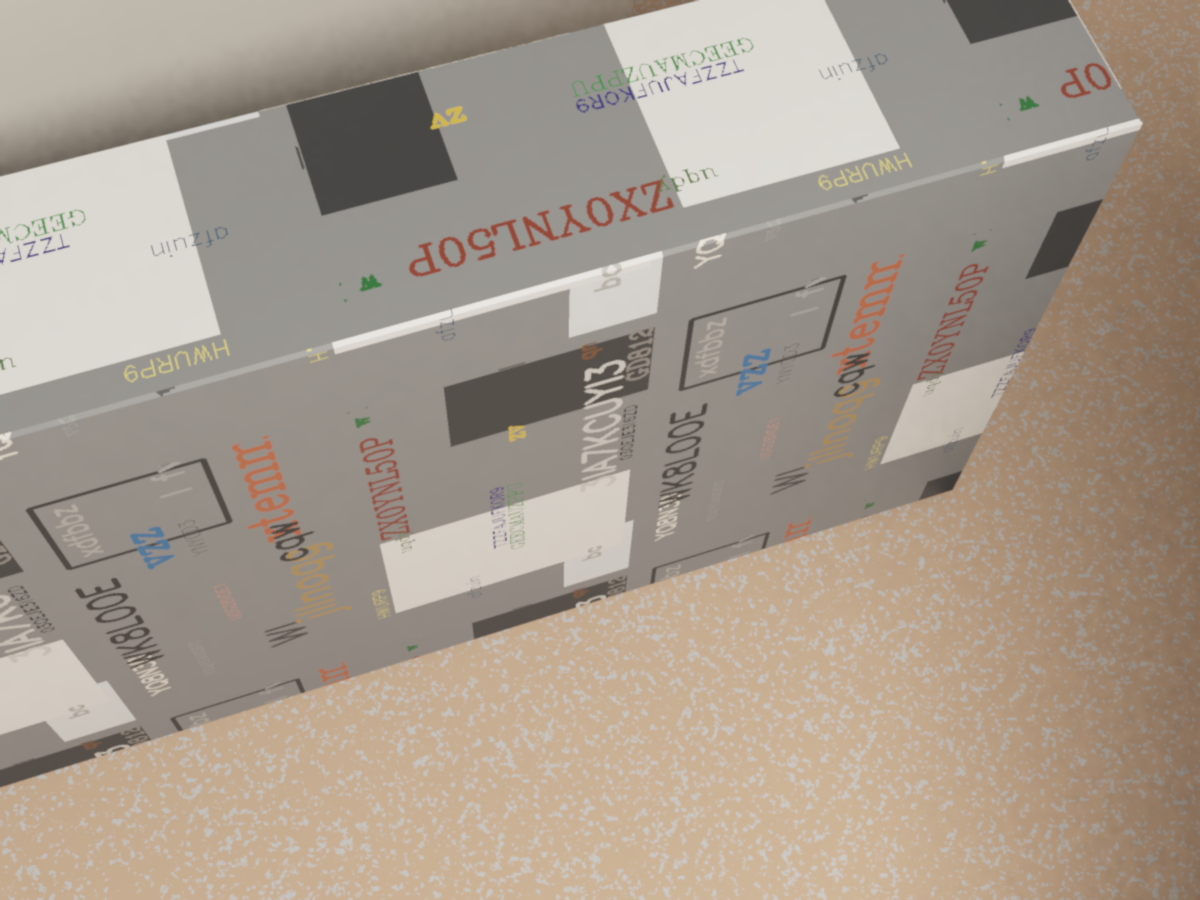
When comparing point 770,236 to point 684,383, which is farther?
point 684,383

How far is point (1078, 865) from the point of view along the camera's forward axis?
44.2 cm

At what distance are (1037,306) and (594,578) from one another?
0.139 metres

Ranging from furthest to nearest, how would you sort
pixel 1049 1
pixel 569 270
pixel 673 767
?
pixel 673 767 → pixel 1049 1 → pixel 569 270

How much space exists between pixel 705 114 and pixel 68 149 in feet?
0.630

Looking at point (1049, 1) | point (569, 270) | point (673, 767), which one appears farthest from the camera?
point (673, 767)

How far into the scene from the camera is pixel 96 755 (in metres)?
0.445

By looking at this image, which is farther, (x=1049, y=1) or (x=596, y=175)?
(x=1049, y=1)

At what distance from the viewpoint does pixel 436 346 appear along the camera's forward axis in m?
0.316

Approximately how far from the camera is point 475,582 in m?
0.427

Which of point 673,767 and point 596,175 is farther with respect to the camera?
point 673,767

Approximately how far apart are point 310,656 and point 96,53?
0.161 metres

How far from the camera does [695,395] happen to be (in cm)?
37.3

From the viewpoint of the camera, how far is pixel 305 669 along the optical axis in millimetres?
441

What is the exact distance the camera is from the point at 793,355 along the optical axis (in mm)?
372

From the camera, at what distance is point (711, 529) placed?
0.450 metres

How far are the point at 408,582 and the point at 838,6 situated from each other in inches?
6.75

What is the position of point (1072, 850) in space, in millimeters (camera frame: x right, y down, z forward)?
(125, 106, 443)

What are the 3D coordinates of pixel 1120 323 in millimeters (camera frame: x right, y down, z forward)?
(160, -39, 515)

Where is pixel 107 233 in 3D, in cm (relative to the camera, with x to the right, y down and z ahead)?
(-9.2, -4.1, 31.3)

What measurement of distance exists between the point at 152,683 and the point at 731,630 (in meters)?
0.157

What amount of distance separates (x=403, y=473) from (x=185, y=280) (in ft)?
0.231

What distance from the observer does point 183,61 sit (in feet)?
1.435
